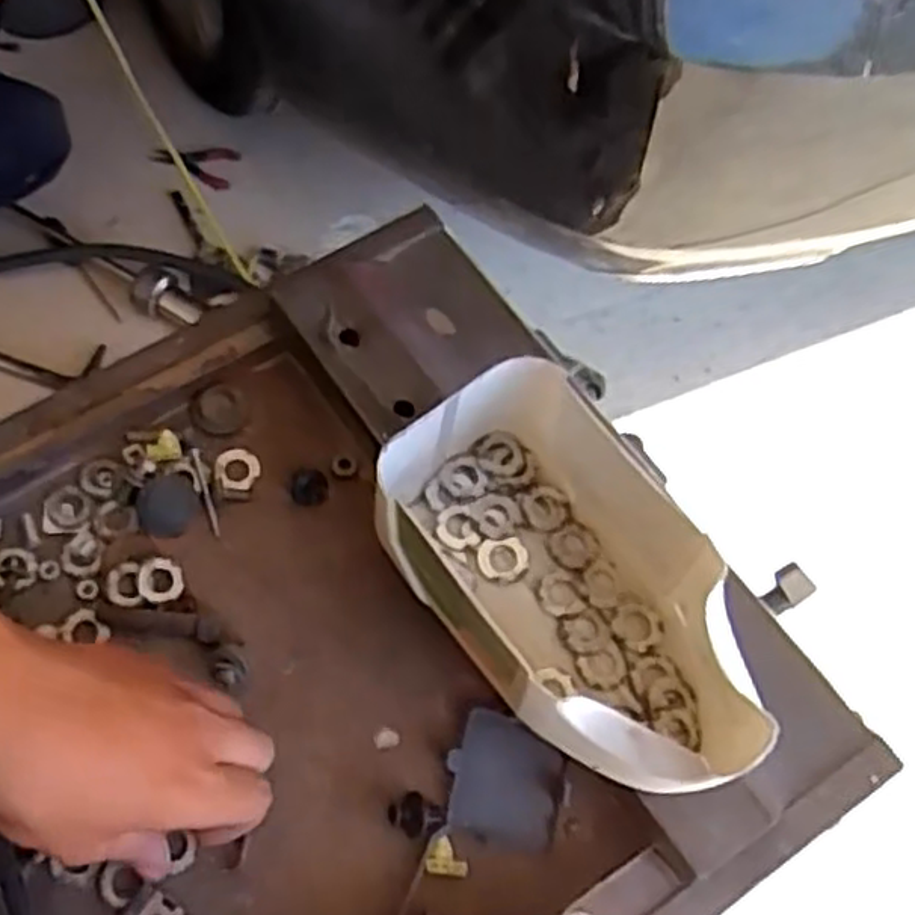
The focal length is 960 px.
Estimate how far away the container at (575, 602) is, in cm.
39.4
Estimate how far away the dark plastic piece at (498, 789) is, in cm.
42.6
